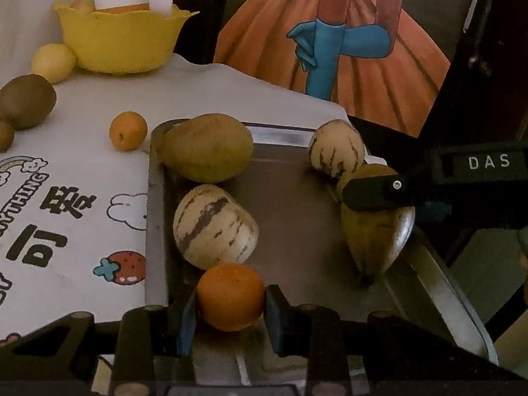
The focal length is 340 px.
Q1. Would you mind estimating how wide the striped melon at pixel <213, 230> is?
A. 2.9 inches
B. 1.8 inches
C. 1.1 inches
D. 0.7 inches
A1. B

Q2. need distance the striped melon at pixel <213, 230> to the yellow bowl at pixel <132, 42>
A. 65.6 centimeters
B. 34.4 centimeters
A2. B

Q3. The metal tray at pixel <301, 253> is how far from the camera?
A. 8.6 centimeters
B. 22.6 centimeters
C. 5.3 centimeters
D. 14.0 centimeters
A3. B

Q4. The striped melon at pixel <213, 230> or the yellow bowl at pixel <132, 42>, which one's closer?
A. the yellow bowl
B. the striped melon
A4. B

